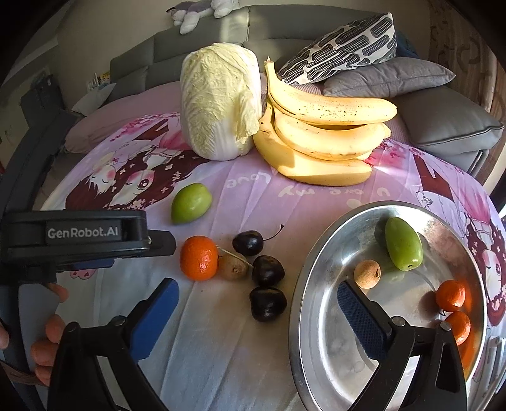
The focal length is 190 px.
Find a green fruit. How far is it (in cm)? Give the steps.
Location: (190, 203)
Endpoints: (170, 216), (209, 191)
Span in pixels = sqrt((209 - 170)**2 + (216 - 191)**2) = 46 px
Physical span ~ 5.2 cm
Distance = focal length * physical span / span in pixels = 190 * 5.2 / 46 = 21.5 cm
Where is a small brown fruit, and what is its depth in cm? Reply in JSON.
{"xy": [233, 267], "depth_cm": 16.1}
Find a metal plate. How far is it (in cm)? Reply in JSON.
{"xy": [316, 316], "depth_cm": 13.6}
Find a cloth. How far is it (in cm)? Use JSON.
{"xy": [221, 348], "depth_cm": 13.2}
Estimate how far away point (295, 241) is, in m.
0.19
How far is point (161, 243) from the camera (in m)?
0.13
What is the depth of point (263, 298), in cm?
14.1
